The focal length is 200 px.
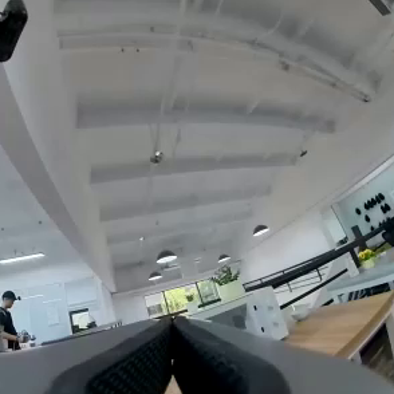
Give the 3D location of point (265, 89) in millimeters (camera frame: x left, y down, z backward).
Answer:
(-1130, -1752, -3079)

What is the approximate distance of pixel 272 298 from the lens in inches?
32.69

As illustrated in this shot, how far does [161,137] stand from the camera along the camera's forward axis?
10.665ft

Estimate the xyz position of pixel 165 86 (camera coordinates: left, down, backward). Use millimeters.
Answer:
(385, -1449, -2478)

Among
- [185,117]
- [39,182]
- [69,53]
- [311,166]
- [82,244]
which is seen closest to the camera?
[39,182]

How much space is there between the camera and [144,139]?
3.162 m

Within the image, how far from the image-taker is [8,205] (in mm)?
2630

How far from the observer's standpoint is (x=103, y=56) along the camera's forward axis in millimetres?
1839

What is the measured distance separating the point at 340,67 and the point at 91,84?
3884mm

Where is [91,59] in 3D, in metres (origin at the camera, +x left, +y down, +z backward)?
(1.081, -1.506, -1.805)

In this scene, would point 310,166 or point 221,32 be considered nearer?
point 221,32

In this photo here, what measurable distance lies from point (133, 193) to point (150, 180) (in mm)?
509

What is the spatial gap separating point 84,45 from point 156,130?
160.8 cm

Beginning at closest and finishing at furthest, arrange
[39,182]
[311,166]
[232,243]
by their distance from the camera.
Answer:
[39,182], [311,166], [232,243]

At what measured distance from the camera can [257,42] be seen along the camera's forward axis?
7.148 ft

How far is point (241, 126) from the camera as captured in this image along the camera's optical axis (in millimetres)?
3698

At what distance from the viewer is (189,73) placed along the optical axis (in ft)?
7.940

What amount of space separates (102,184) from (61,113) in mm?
1954

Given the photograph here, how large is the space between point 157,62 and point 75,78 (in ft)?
3.126

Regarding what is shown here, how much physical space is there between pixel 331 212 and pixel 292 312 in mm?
5439

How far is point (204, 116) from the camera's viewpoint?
313.9cm

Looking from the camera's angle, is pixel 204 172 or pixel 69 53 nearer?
pixel 69 53

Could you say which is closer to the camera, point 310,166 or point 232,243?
point 310,166
